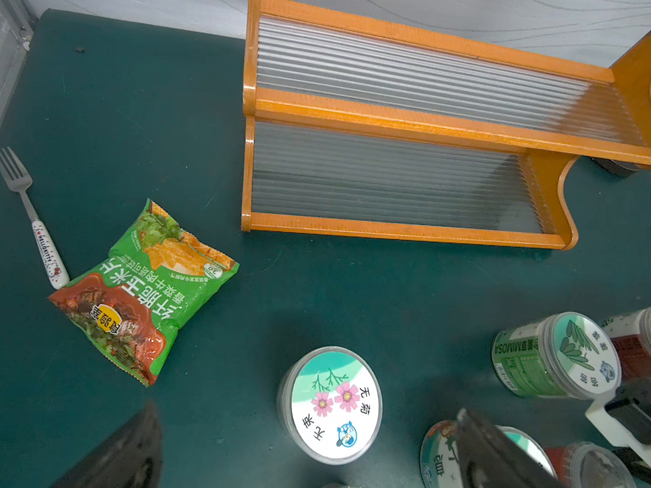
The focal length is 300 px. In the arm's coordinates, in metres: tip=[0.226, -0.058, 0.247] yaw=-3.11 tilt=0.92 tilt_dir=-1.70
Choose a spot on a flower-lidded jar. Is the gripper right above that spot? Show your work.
Flower-lidded jar: at (329, 404)
Going straight down, the gripper lands at: (263, 409)
Gap right in the picture ≈ 0.047 m
Gap up in the picture ≈ 0.005 m
Picture right, in the arm's axes = (cos(yaw), sin(yaw)) = (cos(-3.11), sin(-3.11)) = (-1.000, -0.032)
Picture up, in the arm's axes = (-sin(yaw), cos(yaw)) = (0.032, -1.000)
Move = gap right × picture right + gap up × picture up = 0.047 × (-1.000, -0.032) + 0.005 × (0.032, -1.000) = (-0.047, -0.007) m
New position = tip + move = (0.226, -0.058) + (-0.047, -0.007) = (0.179, -0.065) m
Distance to move = √((-0.047)² + (-0.007)²) = 0.048 m
Lined up (within 0.02 m)? 0.048 ≥ 0.02, so no
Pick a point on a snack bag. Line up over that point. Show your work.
Snack bag: at (148, 294)
Going straight down, the gripper lands at: (263, 409)
Gap right in the picture ≈ -0.119 m
Gap up in the picture ≈ 0.095 m
Picture right, in the arm's axes = (cos(yaw), sin(yaw)) = (cos(-3.11), sin(-3.11)) = (-1.000, -0.032)
Picture up, in the arm's axes = (-sin(yaw), cos(yaw)) = (0.032, -1.000)
Move = gap right × picture right + gap up × picture up = -0.119 × (-1.000, -0.032) + 0.095 × (0.032, -1.000) = (0.122, -0.091) m
New position = tip + move = (0.226, -0.058) + (0.122, -0.091) = (0.348, -0.149) m
Distance to move = √(0.122² + (-0.091)²) = 0.152 m
Lined up to begin with (within 0.02 m)? 0.152 ≥ 0.02, so no
